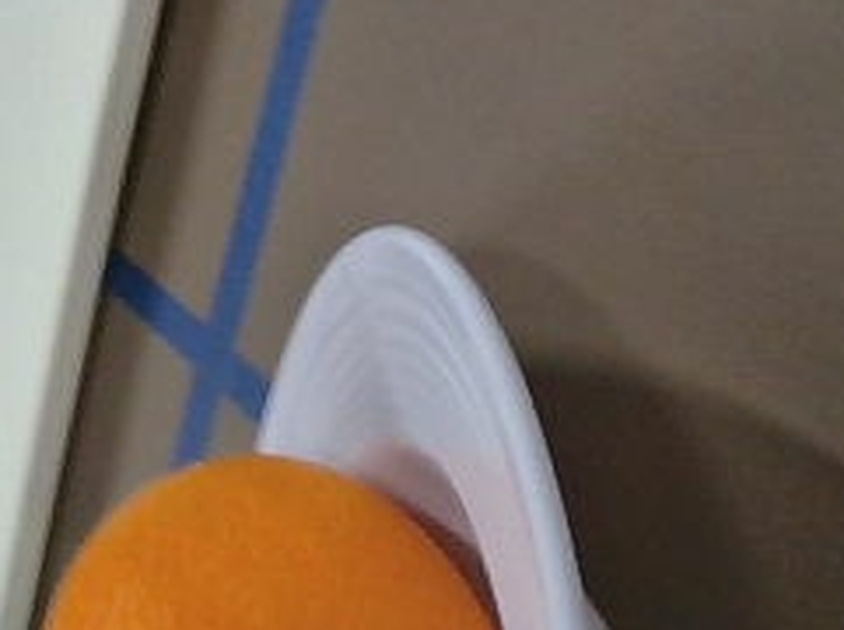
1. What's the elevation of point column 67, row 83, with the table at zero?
0.0 inches
